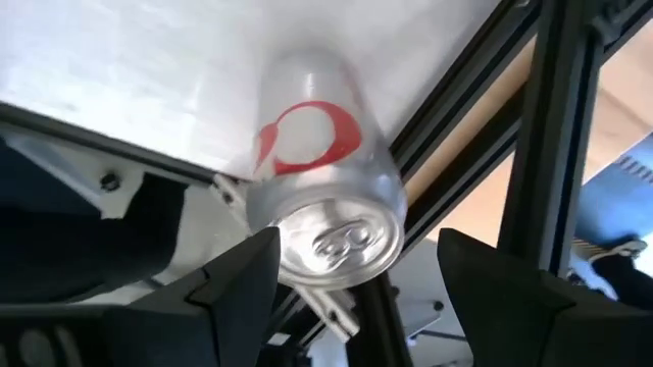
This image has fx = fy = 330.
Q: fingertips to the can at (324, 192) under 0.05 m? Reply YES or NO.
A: YES
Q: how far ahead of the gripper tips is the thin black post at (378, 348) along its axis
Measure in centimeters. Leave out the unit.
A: 3.9
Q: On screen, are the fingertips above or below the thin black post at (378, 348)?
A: above
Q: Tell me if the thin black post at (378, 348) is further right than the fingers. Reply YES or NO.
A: YES
